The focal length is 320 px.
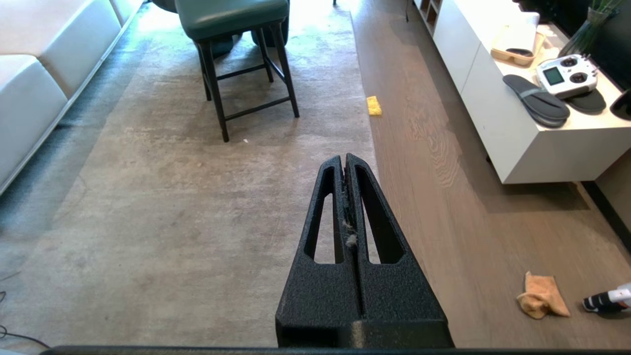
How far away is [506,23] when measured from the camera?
1394mm

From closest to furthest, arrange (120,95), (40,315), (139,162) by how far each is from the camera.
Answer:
(40,315)
(139,162)
(120,95)

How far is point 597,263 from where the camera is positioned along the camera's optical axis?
3.891 feet

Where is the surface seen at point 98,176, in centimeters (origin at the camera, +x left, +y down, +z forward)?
(103.7, -2.2, 151.6)

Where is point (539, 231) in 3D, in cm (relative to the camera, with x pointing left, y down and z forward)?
(-89.4, 20.1, 127.5)

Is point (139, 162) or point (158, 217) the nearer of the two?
point (158, 217)

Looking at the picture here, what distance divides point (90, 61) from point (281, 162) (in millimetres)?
1313

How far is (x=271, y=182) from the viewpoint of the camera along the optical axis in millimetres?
1463

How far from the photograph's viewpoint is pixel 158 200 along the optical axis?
4.658 ft

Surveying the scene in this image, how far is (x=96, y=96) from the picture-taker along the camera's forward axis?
1.895 metres

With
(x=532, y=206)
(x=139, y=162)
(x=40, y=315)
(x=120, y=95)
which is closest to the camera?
(x=40, y=315)

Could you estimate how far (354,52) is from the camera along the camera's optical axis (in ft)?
6.945

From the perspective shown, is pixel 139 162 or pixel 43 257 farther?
pixel 139 162

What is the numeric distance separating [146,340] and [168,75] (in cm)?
158.8

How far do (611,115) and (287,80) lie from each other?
1.275 meters

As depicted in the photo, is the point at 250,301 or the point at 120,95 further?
the point at 120,95

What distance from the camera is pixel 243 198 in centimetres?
141.3

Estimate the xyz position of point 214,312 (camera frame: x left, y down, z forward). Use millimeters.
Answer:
(357, 460, 1119)

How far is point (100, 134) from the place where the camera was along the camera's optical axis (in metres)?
1.695

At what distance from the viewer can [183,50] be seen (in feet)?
7.205

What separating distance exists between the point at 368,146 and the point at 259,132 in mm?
561

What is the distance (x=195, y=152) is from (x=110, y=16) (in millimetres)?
1202

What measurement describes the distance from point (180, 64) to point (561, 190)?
223.5 cm
